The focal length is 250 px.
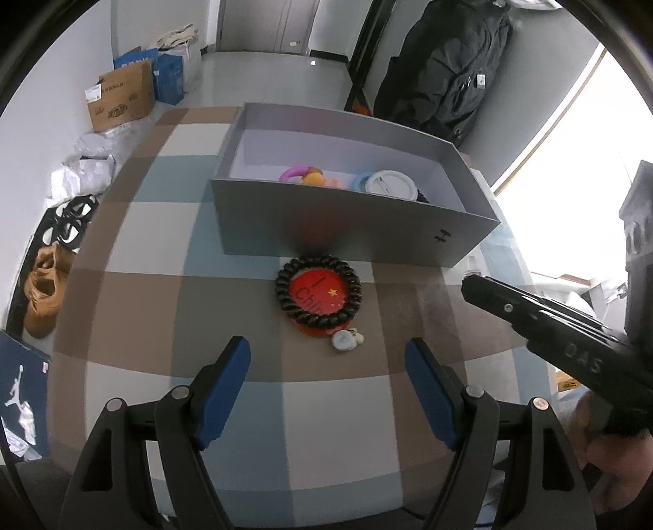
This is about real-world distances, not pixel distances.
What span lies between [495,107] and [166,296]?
59.4 cm

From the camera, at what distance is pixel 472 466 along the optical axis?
1.59 inches

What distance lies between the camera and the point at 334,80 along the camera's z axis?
1.375 meters

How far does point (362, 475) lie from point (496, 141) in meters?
0.545

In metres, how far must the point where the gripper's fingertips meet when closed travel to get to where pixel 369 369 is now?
0.034

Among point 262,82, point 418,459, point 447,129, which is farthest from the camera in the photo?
point 262,82

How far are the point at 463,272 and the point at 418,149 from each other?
0.115 meters

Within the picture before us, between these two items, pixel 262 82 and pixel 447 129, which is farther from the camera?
pixel 262 82

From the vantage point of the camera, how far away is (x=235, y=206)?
0.118m

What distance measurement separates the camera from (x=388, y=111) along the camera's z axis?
463mm

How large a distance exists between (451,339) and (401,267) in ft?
0.214

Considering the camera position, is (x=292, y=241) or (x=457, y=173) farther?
(x=457, y=173)

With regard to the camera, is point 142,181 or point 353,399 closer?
point 353,399

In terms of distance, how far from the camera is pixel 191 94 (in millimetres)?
961

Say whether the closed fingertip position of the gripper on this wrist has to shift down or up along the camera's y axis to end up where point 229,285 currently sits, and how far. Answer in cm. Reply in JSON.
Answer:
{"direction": "up", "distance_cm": 3.0}

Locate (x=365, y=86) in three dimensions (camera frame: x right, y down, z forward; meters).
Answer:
(0.217, -1.063, 1.086)

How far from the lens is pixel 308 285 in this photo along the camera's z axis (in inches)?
5.94

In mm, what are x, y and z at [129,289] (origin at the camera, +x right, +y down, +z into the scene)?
(-125, 7, 125)

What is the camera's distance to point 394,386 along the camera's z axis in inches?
5.44

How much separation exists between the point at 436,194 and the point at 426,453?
213 mm

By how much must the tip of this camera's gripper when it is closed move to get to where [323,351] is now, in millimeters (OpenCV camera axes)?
(-1, 7, 9)

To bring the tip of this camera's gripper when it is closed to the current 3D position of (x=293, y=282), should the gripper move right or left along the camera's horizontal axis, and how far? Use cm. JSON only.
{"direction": "left", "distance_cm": 1.9}

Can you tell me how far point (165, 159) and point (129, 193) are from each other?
4.9 centimetres

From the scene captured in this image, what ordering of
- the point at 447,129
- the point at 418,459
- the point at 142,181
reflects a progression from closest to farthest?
1. the point at 418,459
2. the point at 142,181
3. the point at 447,129

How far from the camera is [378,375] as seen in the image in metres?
0.140

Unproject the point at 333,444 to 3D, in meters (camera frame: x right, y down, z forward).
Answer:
(0.004, 0.090, 0.115)

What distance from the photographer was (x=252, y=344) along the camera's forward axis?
13.2 centimetres
